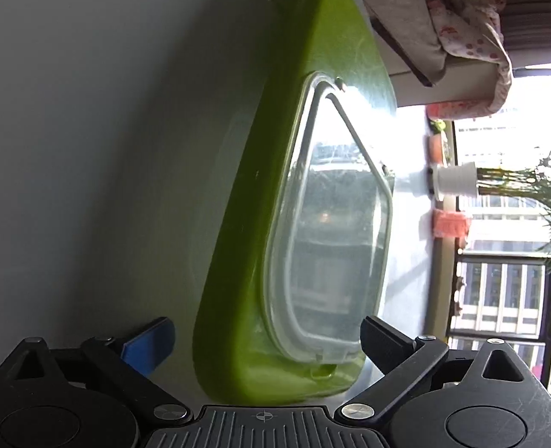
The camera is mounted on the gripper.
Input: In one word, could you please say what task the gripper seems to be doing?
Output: Grasping
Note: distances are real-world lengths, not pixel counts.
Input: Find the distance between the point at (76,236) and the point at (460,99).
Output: Best guess: 138.7 centimeters.
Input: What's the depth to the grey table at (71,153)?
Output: The depth is 11.2 centimeters.
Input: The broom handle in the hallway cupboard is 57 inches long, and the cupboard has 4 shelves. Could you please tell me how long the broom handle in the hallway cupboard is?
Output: 57 inches
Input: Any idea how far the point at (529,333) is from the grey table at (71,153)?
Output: I get 295.0 centimeters.
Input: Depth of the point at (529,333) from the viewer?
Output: Approximately 188.1 centimeters.
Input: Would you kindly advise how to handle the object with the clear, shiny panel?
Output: Hold it gently by its outer edges and avoid pressing on the clear panel.
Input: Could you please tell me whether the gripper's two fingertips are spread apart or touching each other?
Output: Spread apart
